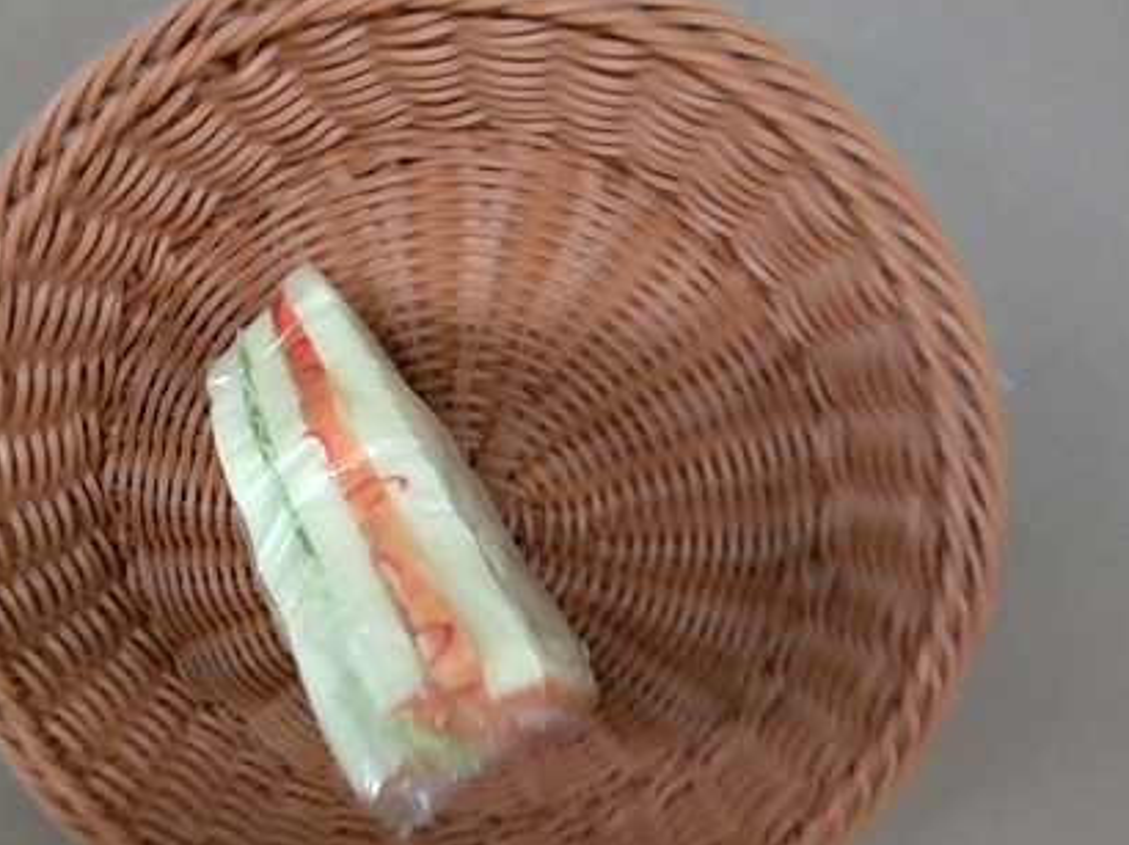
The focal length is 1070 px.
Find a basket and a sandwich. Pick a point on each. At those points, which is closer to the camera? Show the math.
Basket: at (832, 243), depth: about 27.3 cm
Sandwich: at (386, 573), depth: about 23.5 cm
Compare the depths: 23.5 < 27.3
Closer: sandwich
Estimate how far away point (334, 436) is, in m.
0.26
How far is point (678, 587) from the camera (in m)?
0.34
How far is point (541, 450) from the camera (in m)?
0.32
